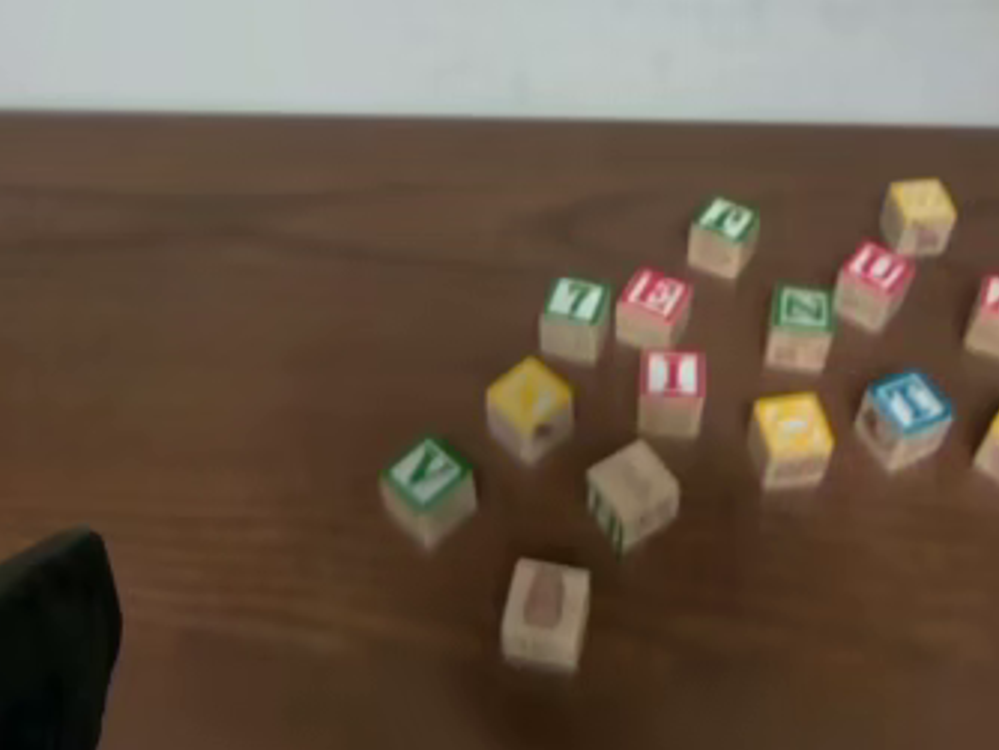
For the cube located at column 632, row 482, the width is 36 millimetres.
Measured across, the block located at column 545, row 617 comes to 31 millimetres.
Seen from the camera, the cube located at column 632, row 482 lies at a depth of 421 millimetres.
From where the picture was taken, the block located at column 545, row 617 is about 380 millimetres away.
